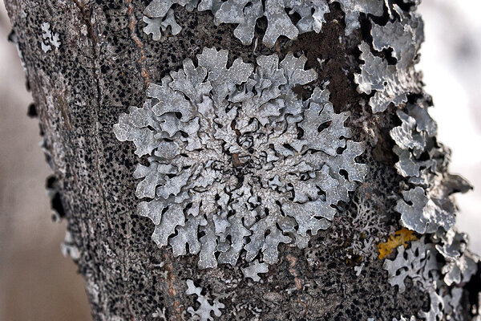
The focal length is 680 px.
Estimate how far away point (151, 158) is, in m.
0.17
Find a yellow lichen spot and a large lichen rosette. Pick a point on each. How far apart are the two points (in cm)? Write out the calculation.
Yellow lichen spot: at (396, 241), depth: about 18.3 cm
Large lichen rosette: at (239, 156), depth: about 17.2 cm
Offset in the image plane: about 4.8 cm
Depth offset = 18.3 - 17.2 = 1.1 cm
Straight-line distance = sqrt(offset in the image plane^2 + depth offset^2) = sqrt(4.8^2 + 1.1^2) = 4.9 cm
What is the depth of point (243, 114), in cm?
17.0
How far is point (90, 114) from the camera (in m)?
0.17
